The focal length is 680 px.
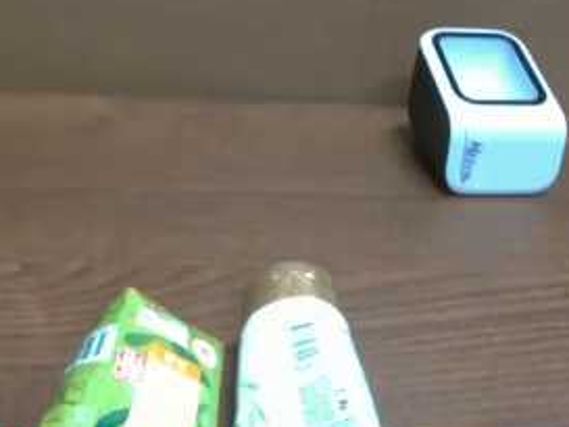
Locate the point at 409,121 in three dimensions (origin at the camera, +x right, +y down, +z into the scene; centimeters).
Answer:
(11.1, -8.2, 61.6)

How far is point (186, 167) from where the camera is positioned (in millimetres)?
506

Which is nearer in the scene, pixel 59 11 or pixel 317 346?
pixel 317 346

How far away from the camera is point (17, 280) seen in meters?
0.375

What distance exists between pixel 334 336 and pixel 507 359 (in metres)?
0.124

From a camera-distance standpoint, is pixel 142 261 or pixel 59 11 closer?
pixel 142 261

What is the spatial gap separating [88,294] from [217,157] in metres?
0.186

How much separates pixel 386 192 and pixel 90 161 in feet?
0.723

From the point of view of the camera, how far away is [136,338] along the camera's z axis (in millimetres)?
269

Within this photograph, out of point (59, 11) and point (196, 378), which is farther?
point (59, 11)

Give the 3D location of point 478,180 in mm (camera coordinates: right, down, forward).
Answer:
(139, -24, 502)

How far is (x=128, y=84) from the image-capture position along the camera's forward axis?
61.4 centimetres

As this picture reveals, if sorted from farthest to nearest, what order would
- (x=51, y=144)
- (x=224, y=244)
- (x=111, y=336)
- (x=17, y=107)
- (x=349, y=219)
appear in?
(x=17, y=107) > (x=51, y=144) > (x=349, y=219) > (x=224, y=244) > (x=111, y=336)

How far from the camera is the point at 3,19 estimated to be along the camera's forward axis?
573mm

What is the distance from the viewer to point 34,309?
0.357 metres

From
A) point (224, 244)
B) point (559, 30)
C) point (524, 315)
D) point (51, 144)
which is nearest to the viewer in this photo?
point (524, 315)

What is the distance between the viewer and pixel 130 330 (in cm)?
27.1

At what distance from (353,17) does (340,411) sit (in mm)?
423

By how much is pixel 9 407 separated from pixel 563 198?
41.2 centimetres

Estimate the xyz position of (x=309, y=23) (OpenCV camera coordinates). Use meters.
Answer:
(0.021, -0.168, 0.602)

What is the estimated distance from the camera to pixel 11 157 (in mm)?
492

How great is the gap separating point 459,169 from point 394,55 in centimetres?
17.3

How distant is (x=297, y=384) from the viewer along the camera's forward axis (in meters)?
0.275
